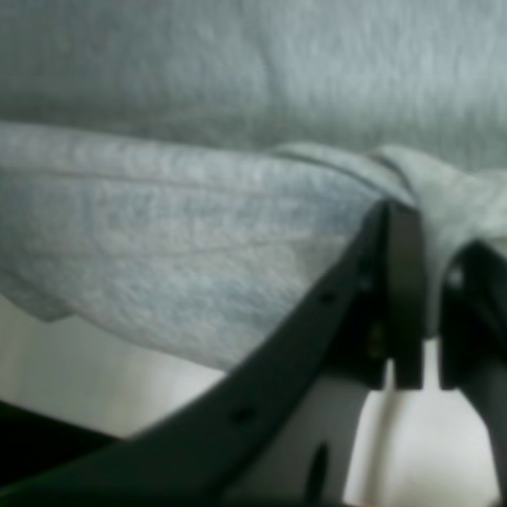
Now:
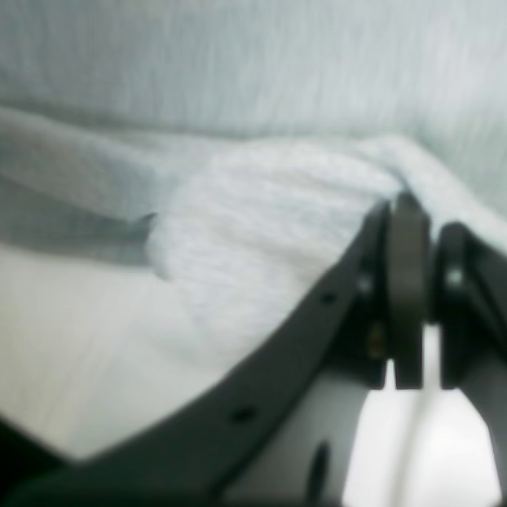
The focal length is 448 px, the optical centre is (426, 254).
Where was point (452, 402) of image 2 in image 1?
hidden
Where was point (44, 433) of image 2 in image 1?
out of view
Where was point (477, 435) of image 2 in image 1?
hidden
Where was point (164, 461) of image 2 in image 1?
on the gripper
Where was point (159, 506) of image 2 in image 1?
on the gripper
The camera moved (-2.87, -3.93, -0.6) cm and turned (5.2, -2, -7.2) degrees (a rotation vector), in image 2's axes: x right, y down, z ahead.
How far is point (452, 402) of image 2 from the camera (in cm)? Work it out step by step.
Match in image 1: hidden, so can't triangulate
Depth by eye ≈ 20.9 cm
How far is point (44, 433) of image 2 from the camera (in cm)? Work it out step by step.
Match in image 1: out of view, so can't triangulate
Depth by eye ≈ 29.9 cm
